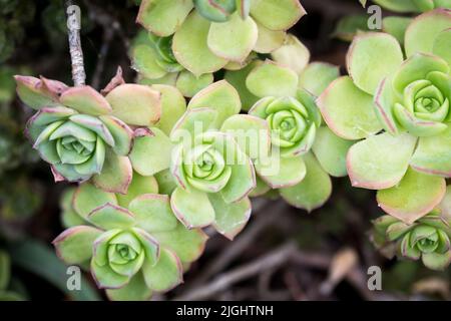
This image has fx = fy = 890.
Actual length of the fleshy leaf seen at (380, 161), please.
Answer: 3.9 cm
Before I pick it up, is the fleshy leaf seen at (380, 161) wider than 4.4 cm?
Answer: no
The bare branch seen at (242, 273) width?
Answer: 0.9 cm
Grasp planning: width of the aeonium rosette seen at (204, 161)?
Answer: 6.9 cm
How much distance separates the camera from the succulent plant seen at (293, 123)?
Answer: 47.0 cm
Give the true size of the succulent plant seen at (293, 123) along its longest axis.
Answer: 8.8 cm
